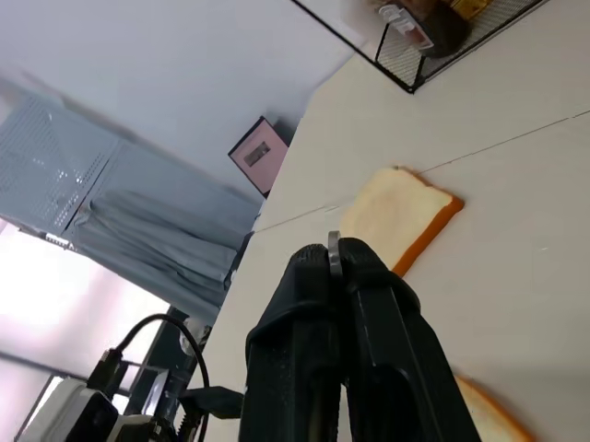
Prompt: Estimate the camera's range to the spot at <534, 35>. I need it in metres.
Response: 0.304 m.

Prompt: Need depth of the spot at <440, 29> from the camera. I need it in metres.
Response: 0.385 m.

Prompt: Distance of the spot at <505, 37> from the lens? I need it in metres.
Response: 0.336 m.

